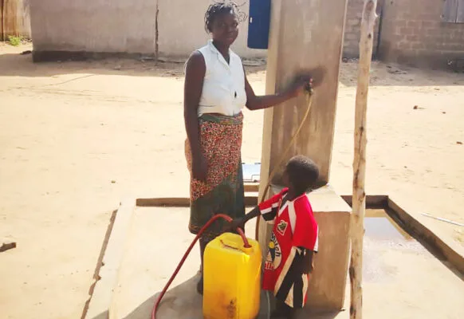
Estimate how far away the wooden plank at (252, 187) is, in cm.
507.4
